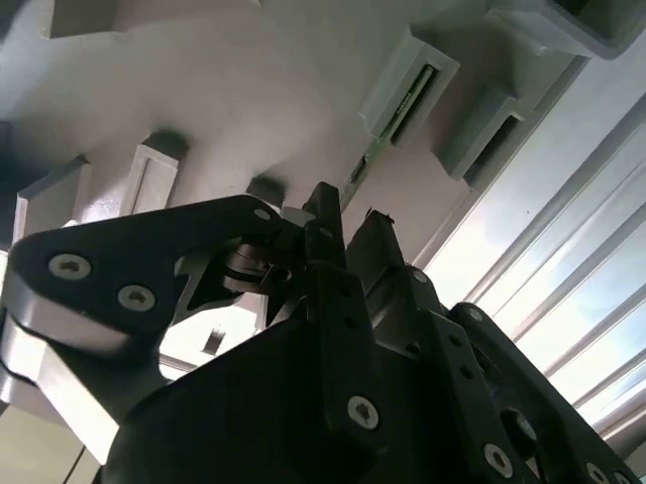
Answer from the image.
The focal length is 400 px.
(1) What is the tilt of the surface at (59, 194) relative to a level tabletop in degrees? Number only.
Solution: 88
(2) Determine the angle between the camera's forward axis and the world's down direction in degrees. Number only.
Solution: 32
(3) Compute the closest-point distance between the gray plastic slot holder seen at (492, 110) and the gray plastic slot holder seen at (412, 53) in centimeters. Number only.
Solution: 2.0
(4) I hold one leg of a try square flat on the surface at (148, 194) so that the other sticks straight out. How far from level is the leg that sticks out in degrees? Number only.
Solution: 86
